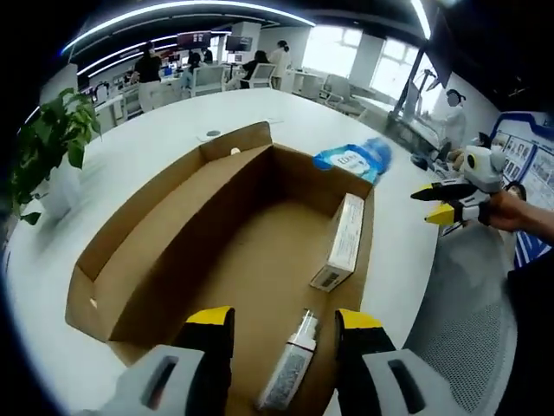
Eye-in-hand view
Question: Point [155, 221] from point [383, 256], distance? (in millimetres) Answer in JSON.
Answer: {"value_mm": 328}

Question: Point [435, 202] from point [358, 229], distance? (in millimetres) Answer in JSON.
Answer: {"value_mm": 449}

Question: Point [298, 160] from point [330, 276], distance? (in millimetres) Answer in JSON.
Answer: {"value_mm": 157}

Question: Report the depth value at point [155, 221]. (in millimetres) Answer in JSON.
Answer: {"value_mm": 179}

